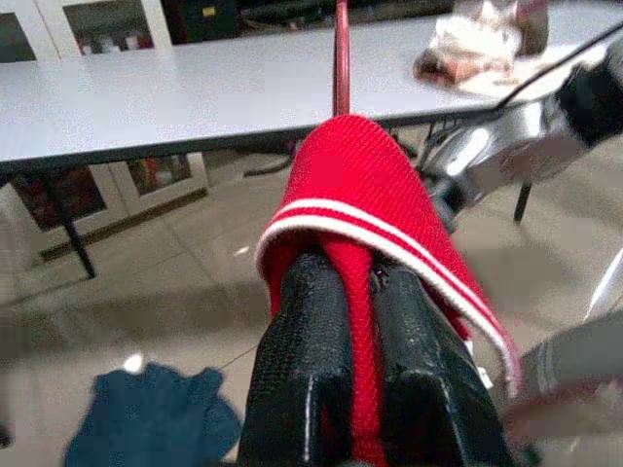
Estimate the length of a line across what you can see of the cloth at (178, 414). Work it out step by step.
Physical size ~ 34.3 cm
Endpoints: (87, 414), (235, 414)
Size in the image = 235 - 87 = 148 px
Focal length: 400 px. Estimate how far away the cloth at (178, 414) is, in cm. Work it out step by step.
Depth = focal length * physical size / size in the image = 400 * 34.3 / 148 = 92.7 cm
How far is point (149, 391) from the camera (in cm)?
94.4
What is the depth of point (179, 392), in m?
0.943
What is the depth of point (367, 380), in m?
0.065
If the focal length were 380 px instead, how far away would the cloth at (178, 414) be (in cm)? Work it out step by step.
Depth = focal length * physical size / size in the image = 380 * 34.3 / 148 = 88.1 cm
